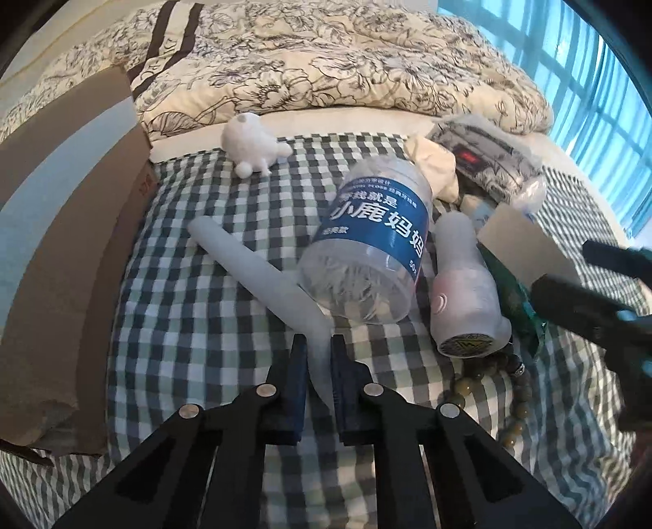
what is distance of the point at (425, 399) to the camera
11.5 cm.
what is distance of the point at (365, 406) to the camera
7.3 cm.
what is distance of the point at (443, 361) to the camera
12.6 cm.
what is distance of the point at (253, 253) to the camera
15.7 cm.
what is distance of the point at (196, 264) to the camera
16.2 cm.
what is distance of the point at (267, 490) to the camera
8.8 cm.
